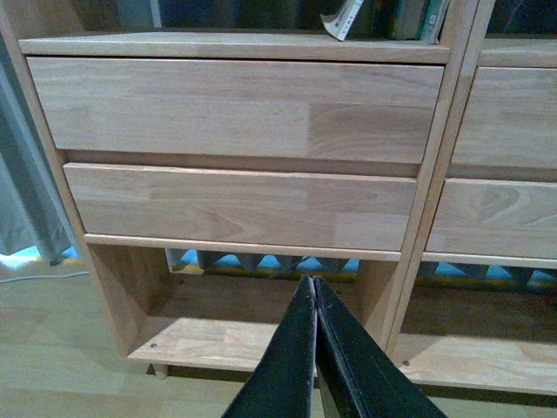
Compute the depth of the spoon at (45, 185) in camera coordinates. I don't see any spoon in this image.
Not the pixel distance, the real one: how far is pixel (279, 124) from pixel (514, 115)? 0.301 meters
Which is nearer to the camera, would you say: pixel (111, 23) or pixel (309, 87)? pixel (309, 87)
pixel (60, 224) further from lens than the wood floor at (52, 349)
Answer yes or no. yes
